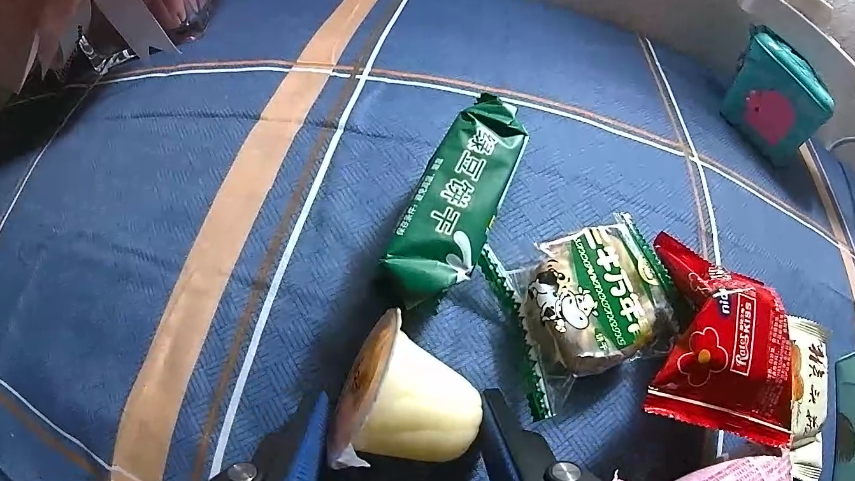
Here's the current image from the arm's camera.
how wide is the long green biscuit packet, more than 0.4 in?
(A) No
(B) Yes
(B)
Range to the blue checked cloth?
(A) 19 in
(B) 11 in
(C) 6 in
(C)
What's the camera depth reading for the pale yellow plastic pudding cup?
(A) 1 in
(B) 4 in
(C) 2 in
(B)
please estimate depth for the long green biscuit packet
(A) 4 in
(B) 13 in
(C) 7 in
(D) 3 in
(A)
